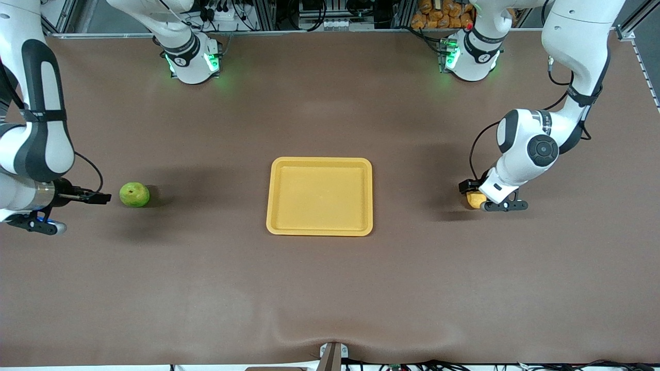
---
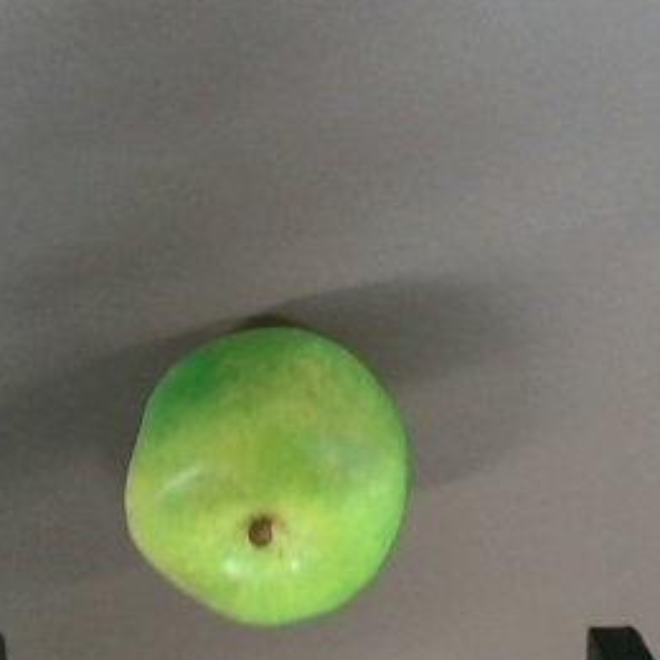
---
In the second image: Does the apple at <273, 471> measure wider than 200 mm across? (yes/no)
No.
